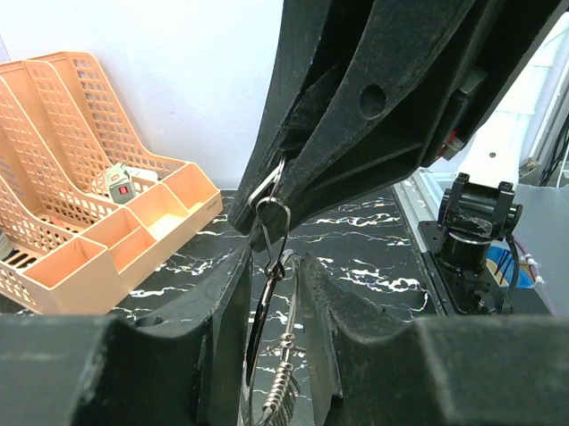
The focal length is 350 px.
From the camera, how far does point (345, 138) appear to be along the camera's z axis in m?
0.11

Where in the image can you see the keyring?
(268,268)

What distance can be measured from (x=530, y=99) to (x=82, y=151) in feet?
2.29

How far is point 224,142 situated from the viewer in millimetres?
726

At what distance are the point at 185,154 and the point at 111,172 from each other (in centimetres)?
21.6

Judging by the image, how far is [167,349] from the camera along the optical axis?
0.144ft

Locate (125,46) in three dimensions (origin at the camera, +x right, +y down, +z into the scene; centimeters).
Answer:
(-29.0, -30.4, 63.1)

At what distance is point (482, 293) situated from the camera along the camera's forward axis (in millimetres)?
458

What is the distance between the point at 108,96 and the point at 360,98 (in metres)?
0.68

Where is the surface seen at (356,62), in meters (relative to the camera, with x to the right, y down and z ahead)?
(0.020, -0.041, 0.097)

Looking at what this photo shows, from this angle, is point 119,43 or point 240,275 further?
point 119,43

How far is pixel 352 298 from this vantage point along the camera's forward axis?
9.3 cm

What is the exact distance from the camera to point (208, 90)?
668mm

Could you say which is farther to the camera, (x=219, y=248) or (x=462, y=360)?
(x=219, y=248)

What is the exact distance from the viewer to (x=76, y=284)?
1.366 feet

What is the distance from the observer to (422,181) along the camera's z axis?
2.372ft

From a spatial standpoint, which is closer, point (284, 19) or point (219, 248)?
point (284, 19)

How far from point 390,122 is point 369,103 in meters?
0.03
